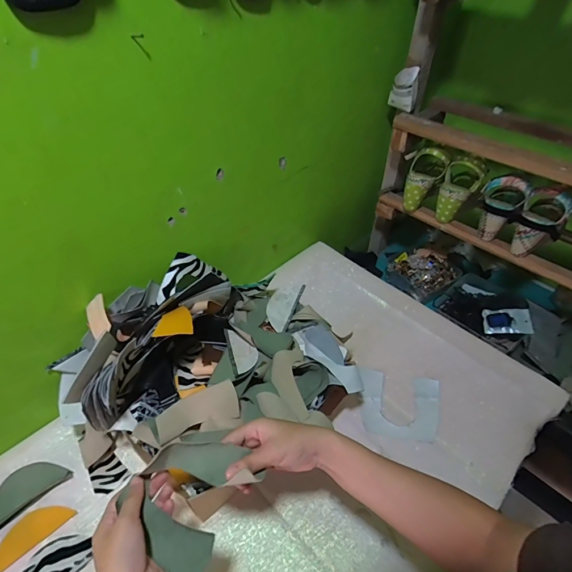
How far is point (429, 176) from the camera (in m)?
0.799
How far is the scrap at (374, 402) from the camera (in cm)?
64.1
